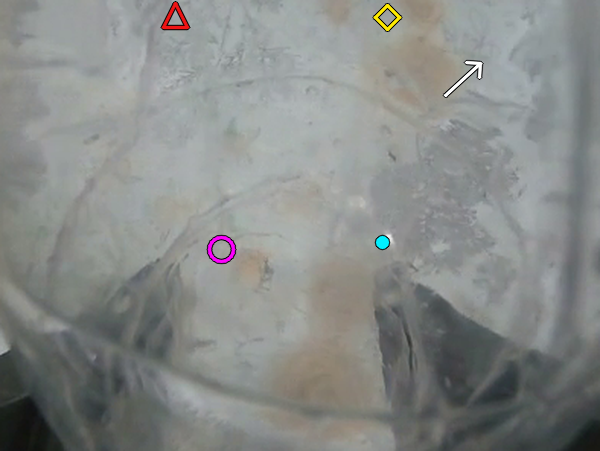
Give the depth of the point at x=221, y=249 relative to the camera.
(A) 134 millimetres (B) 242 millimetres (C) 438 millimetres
B

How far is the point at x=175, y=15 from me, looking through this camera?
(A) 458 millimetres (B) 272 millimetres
B

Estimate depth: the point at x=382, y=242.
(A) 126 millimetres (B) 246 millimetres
B

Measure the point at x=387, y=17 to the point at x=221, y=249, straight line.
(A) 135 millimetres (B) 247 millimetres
A

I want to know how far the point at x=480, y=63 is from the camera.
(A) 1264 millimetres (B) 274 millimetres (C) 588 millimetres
B

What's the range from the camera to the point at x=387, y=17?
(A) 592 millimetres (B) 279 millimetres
B

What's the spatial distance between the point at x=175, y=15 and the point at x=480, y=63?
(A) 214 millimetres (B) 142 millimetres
B

